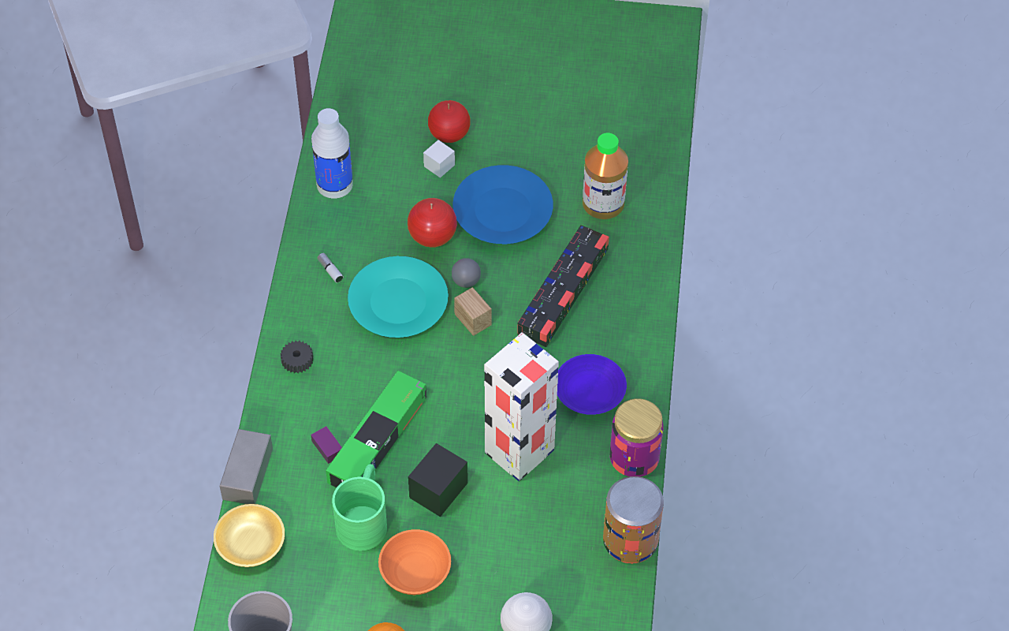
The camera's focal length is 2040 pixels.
What's the camera's distance to the box at (520,406)?
A. 1.39 meters
B. 2.62 meters
C. 0.74 meters
B
If I drew a straight line from point (263,225) to the box at (520,406), how long would it be?
A. 0.77 meters
B. 0.37 meters
C. 1.63 meters
D. 3.43 meters
C
Depth reading at the can at (633,519)?
A. 9.34 meters
B. 4.00 meters
C. 2.62 meters
D. 6.11 meters
C
How far is point (940,456) from me, looking through this camera?
A. 0.43 meters
B. 0.90 meters
C. 1.85 meters
D. 3.83 meters
D
What's the depth of point (424,272) in this frame?
A. 2.96 meters
B. 1.53 meters
C. 0.79 meters
A
Could you figure out which of the bowl at (249,535) and point (135,225) is farther away?
A. the bowl at (249,535)
B. point (135,225)
B
As seen in the photo, which lies farther from the camera: point (544,603) or point (683,275)?
A. point (683,275)
B. point (544,603)
A
